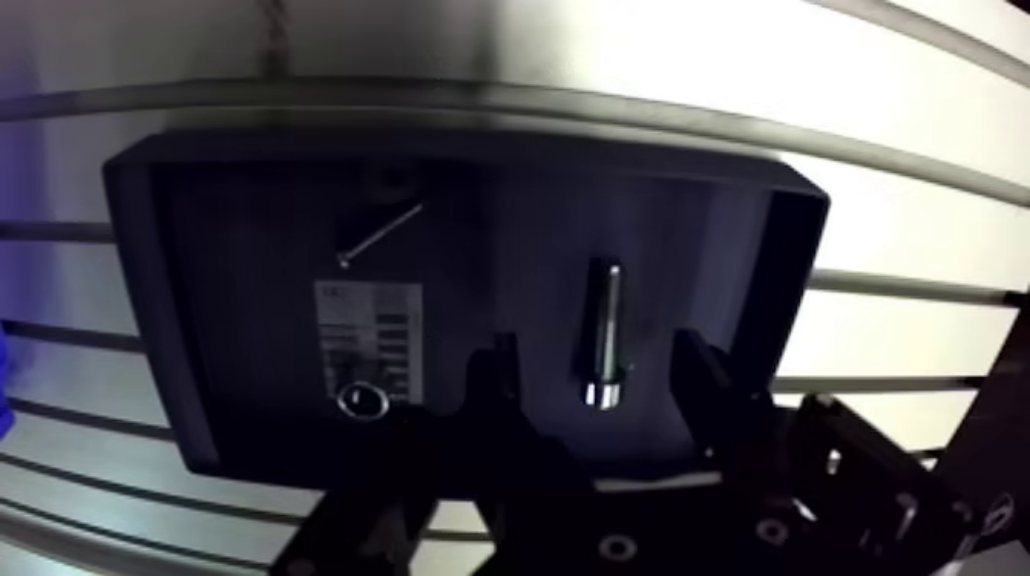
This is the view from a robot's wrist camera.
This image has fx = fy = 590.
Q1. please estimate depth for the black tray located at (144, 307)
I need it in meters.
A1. 0.162 m or so.

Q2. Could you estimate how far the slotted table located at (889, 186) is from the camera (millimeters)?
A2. The camera is 176 mm from the slotted table located at (889, 186).

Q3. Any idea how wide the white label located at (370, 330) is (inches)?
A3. That'd be about 1.4 in.

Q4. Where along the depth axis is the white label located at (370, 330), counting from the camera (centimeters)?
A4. Approximately 19.6 cm.

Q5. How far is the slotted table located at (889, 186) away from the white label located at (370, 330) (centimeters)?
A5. It comes to 19.3 cm.

